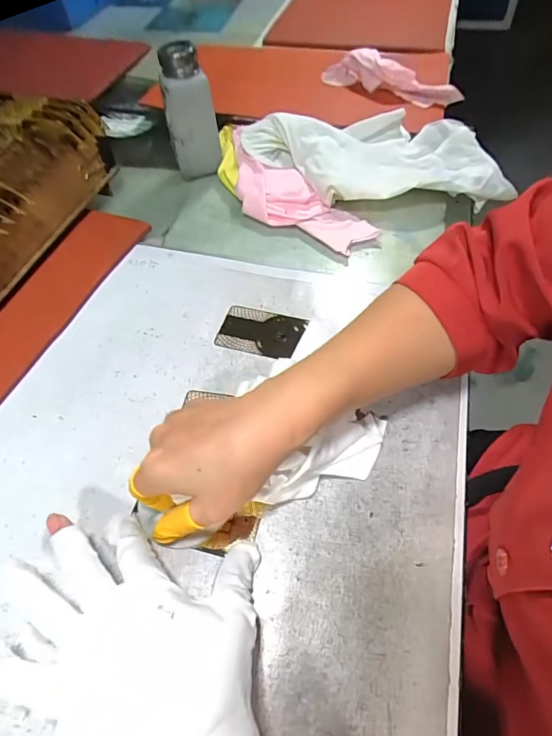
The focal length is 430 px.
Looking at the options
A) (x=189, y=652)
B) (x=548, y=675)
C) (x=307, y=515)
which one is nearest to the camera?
(x=548, y=675)

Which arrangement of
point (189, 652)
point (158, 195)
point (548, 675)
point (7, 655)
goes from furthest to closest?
point (158, 195)
point (7, 655)
point (189, 652)
point (548, 675)

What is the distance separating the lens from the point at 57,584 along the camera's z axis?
240 millimetres

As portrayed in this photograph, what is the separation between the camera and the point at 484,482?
0.375 m

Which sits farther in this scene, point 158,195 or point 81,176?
point 158,195

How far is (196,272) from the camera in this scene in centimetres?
42.6

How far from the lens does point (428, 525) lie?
0.910 feet

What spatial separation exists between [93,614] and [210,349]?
20.9cm

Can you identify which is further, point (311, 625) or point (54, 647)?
point (311, 625)

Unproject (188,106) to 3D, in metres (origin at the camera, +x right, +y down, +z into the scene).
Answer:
(-0.093, -0.279, 0.453)

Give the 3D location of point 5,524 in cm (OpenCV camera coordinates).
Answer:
(-18.4, 10.6, 28.9)

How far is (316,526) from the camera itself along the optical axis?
0.280 metres

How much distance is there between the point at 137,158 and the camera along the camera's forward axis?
0.640m

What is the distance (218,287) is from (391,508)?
252 mm

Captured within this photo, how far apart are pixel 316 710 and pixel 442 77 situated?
2.821 feet

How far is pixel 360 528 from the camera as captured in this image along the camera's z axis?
0.278 metres

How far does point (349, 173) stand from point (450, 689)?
1.467 feet

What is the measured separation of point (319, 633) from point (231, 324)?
0.247 m

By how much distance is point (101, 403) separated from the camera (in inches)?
13.45

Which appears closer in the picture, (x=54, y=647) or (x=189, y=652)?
(x=189, y=652)

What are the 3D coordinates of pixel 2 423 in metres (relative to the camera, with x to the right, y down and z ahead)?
(-0.213, 0.044, 0.332)

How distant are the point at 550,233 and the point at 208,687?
0.921 ft

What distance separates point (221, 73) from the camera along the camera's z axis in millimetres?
796
